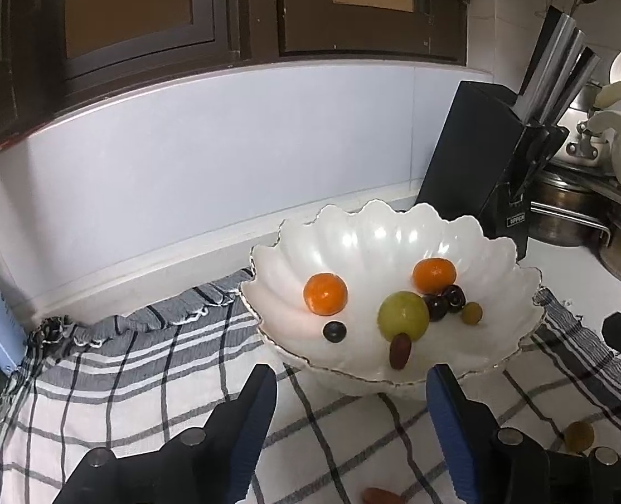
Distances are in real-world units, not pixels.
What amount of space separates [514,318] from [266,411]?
0.847 ft

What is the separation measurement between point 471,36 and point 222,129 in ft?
1.596

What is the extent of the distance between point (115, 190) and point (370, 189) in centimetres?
34.8

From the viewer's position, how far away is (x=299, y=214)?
0.462m

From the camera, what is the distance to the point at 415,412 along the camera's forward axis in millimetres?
244

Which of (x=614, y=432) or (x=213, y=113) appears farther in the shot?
(x=213, y=113)

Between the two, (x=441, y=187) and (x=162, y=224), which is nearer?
(x=162, y=224)

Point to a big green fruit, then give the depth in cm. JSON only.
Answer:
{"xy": [403, 315], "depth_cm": 28.5}

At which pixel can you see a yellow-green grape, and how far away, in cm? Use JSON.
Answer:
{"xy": [577, 436], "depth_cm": 17.4}

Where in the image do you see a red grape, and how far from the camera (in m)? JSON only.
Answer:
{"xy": [401, 351], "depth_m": 0.270}

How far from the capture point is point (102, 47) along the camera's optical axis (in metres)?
0.365

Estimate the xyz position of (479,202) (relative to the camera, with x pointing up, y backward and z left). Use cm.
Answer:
(6.3, -37.4, -20.1)

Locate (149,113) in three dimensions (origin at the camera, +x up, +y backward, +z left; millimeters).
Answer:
(153, -324, 178)

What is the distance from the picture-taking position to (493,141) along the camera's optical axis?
32.9cm

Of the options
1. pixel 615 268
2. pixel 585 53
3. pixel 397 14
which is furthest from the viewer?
pixel 397 14

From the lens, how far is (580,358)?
0.256 meters

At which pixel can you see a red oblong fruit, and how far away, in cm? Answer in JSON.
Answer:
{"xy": [382, 502], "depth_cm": 17.5}

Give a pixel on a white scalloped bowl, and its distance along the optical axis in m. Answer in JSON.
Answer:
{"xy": [494, 262], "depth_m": 0.337}

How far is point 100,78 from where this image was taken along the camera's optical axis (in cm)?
38.0

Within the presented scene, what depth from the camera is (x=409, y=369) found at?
27.6 centimetres

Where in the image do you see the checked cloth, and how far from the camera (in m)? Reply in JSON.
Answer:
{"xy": [132, 407], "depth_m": 0.268}

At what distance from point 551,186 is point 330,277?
356mm

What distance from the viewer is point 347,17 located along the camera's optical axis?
0.418 meters
